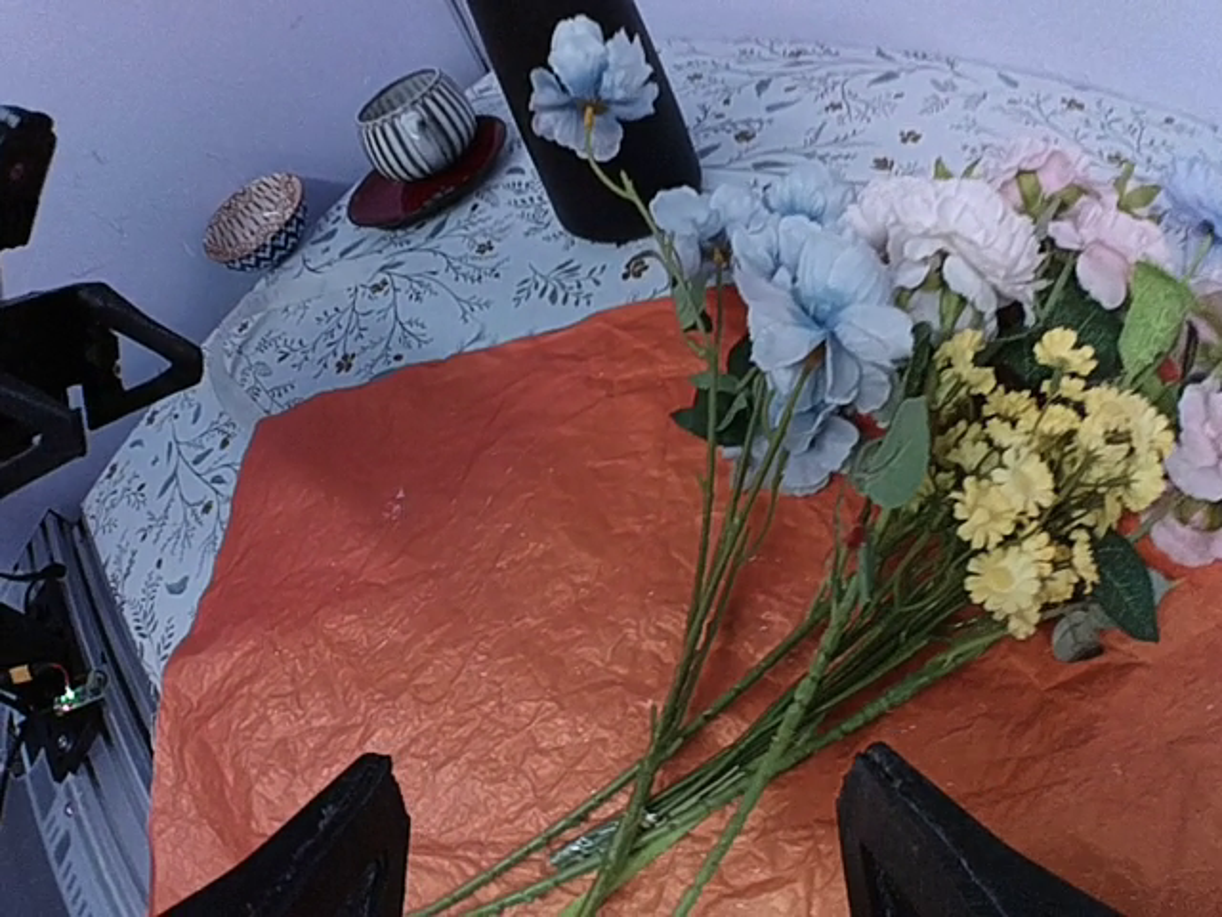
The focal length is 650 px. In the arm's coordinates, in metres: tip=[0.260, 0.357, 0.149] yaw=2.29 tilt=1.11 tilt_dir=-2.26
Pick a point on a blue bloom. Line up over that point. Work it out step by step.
Blue bloom: pixel (604, 77)
Going straight down, the gripper lands at: (731, 823)
Error right in the picture ≈ -0.002 m
Error up in the picture ≈ 0.283 m
Picture right, in the arm's axes = (cos(yaw), sin(yaw)) = (cos(2.29), sin(2.29)) = (-0.659, 0.752)
Picture up, in the arm's axes = (-sin(yaw), cos(yaw)) = (-0.752, -0.659)
Move = error right * picture right + error up * picture up = -0.002 * (-0.659, 0.752) + 0.283 * (-0.752, -0.659) = (-0.211, -0.188) m
Target = tip + move = (0.260, 0.357) + (-0.211, -0.188) = (0.049, 0.169) m
Distance to move = sqrt((-0.211)^2 + (-0.188)^2) = 0.283 m
Lined up before moving (within 0.02 m)? 0.283 >= 0.02, so no
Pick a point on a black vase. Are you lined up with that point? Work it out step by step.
Black vase: pixel (659, 161)
Going straight down, the gripper lands at: (731, 823)
Error right in the picture ≈ 0.005 m (measured parallel to the ground, though from here the point appears left of the landing spot)
Error up in the picture ≈ 0.332 m
Picture right, in the arm's axes = (cos(yaw), sin(yaw)) = (cos(2.29), sin(2.29)) = (-0.659, 0.752)
Picture up, in the arm's axes = (-sin(yaw), cos(yaw)) = (-0.752, -0.659)
Move = error right * picture right + error up * picture up = 0.005 * (-0.659, 0.752) + 0.332 * (-0.752, -0.659) = (-0.253, -0.215) m
Target = tip + move = (0.260, 0.357) + (-0.253, -0.215) = (0.007, 0.142) m
Distance to move = sqrt((-0.253)^2 + (-0.215)^2) = 0.332 m
Lined up (within 0.02 m)? 0.332 >= 0.02, so no
